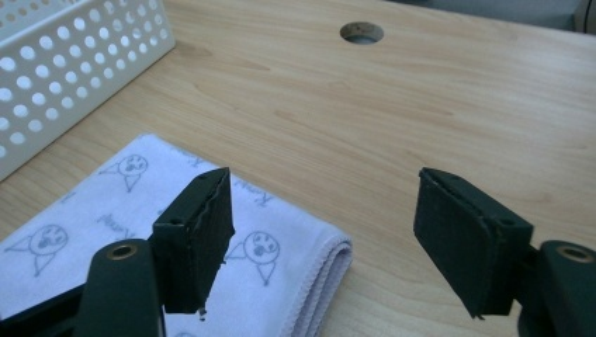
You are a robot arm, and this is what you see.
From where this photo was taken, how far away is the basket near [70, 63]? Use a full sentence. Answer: The estimated depth of the basket near [70, 63] from the camera is 24.4 cm.
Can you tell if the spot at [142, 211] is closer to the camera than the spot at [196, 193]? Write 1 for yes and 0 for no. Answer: 0
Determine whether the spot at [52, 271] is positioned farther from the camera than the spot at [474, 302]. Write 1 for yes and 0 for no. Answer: 1
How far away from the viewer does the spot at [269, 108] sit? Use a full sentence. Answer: The z-distance from the camera to the spot at [269, 108] is 27.2 cm.
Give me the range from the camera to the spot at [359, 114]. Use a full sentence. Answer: The scene depth at the spot at [359, 114] is 26.3 cm.
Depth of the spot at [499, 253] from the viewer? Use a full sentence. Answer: The scene depth at the spot at [499, 253] is 6.4 cm.
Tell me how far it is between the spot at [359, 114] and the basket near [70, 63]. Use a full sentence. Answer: The estimated distance from the basket near [70, 63] to the spot at [359, 114] is 23.9 cm.
